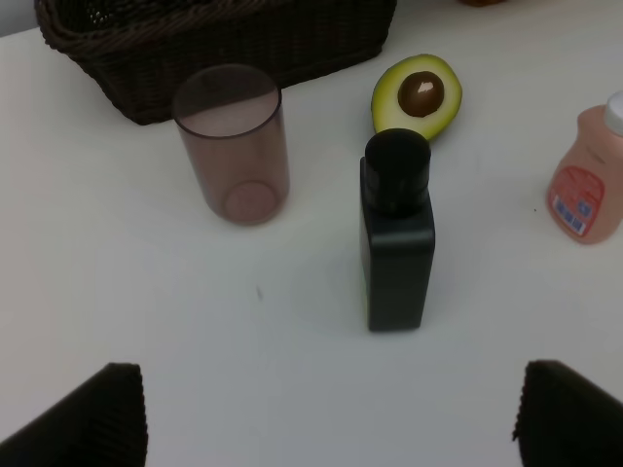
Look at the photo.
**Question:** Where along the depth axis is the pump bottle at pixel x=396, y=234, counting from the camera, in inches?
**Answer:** 11.6 inches

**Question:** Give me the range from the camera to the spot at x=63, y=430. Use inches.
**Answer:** 3.6 inches

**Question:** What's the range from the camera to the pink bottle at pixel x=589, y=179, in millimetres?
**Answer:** 377 millimetres

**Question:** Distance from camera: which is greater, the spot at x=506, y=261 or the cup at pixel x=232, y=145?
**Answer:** the spot at x=506, y=261

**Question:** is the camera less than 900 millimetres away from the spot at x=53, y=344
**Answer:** yep

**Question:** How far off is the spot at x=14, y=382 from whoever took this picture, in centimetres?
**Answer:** 36.4 centimetres

